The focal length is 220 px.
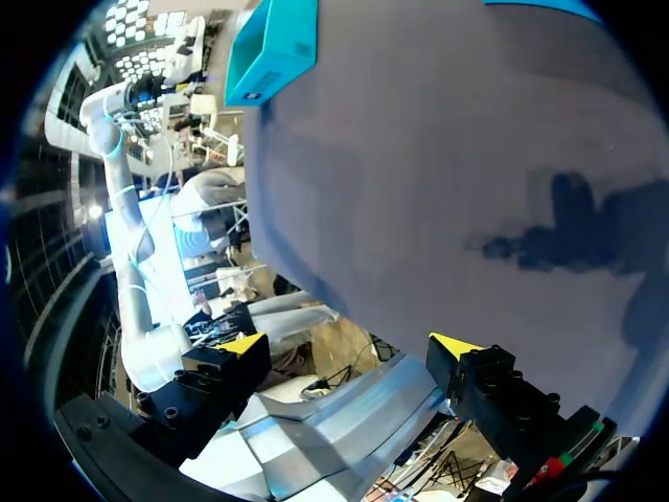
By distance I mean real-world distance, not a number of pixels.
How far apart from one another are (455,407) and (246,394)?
9.8 cm

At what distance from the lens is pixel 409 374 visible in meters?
0.661

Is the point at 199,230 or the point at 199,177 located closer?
the point at 199,177

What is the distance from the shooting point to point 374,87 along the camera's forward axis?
30.0cm

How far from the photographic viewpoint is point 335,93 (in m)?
0.368

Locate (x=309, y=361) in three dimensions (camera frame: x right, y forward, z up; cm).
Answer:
(-57.6, 292.6, -152.3)

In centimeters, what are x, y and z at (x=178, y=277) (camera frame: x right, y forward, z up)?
(-144.5, 144.2, -17.4)

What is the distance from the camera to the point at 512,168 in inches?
7.79

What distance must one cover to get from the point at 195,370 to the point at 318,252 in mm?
500

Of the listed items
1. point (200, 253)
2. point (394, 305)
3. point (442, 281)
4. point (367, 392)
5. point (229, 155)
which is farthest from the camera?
point (200, 253)

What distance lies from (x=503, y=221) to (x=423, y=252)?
138 mm

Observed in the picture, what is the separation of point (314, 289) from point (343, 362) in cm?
198.0

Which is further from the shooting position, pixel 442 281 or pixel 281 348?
pixel 281 348

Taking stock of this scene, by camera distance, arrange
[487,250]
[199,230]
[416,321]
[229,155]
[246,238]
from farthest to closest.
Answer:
1. [246,238]
2. [199,230]
3. [229,155]
4. [416,321]
5. [487,250]

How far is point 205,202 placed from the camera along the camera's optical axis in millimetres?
2032

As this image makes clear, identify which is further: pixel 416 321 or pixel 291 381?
pixel 291 381

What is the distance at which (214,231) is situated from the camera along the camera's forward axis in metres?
2.325

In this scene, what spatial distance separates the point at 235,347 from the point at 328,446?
548 mm

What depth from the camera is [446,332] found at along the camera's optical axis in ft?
1.092

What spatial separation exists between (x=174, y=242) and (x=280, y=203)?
4.555 feet

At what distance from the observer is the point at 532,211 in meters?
0.194

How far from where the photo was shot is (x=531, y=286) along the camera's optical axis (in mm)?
212

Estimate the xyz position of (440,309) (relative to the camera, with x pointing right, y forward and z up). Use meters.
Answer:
(0.150, 0.334, -0.086)
